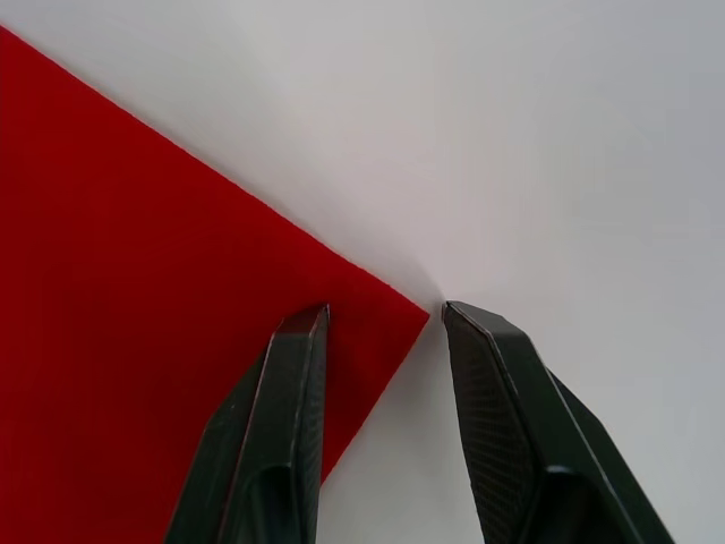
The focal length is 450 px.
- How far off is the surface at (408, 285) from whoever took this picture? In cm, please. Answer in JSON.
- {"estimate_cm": 9.2}
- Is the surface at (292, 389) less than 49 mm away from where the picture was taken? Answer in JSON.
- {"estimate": false}
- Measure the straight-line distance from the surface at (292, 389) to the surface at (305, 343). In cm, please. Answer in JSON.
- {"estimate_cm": 1.1}
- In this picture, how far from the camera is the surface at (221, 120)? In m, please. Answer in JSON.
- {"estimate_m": 0.093}
